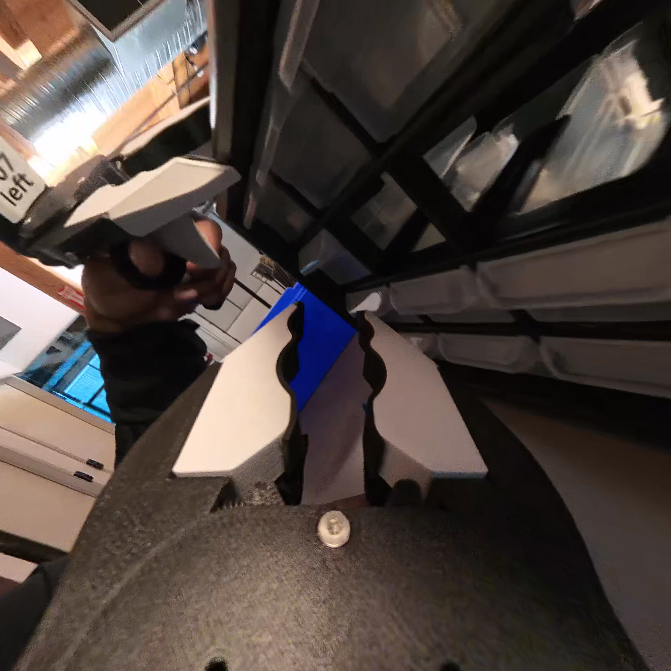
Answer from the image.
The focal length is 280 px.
(1) Could you estimate how far the spot at pixel (x=391, y=105) is from the camera? Round it. Answer in a sentence.
Solution: In this image, the depth of the spot at pixel (x=391, y=105) is roughly 3 inches.
(2) Could you estimate how far the spot at pixel (x=105, y=457) is from the camera? Round it. Answer in a sentence.
Solution: In this image, the depth of the spot at pixel (x=105, y=457) is roughly 116 inches.
(3) Could you estimate how far the spot at pixel (x=133, y=116) is from the camera? Round it. Answer in a sentence.
Solution: In this image, the depth of the spot at pixel (x=133, y=116) is roughly 135 inches.
(4) Could you estimate how far the spot at pixel (x=112, y=47) is from the camera? Round it. Answer in a sentence.
Solution: In this image, the depth of the spot at pixel (x=112, y=47) is roughly 73 inches.
(5) Could you estimate how far the spot at pixel (x=568, y=110) is from the camera? Round it. Answer in a sentence.
Solution: In this image, the depth of the spot at pixel (x=568, y=110) is roughly 3 inches.
(6) Could you estimate how far the spot at pixel (x=609, y=123) is from the camera? Round it. Answer in a sentence.
Solution: In this image, the depth of the spot at pixel (x=609, y=123) is roughly 4 inches.
(7) How much is the distance from the spot at pixel (x=609, y=123) to the spot at pixel (x=112, y=47)? Round it. Answer in a sentence.
Solution: The Euclidean distance from the spot at pixel (x=609, y=123) to the spot at pixel (x=112, y=47) measures 117 inches.
